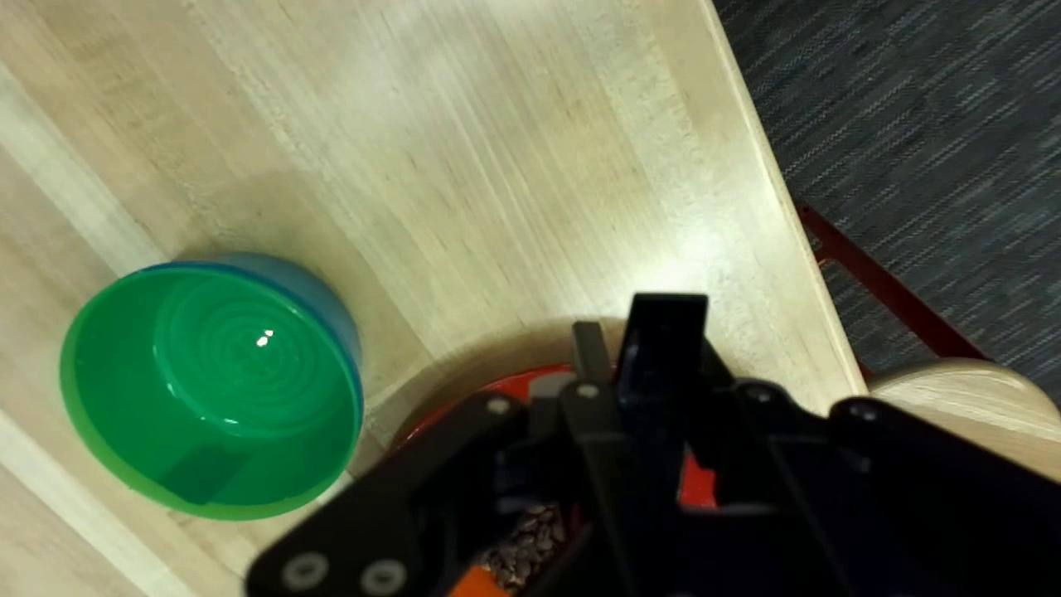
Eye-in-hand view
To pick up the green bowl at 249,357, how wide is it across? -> Close to 12.2cm.
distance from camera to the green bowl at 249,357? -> It's 29.2cm away.
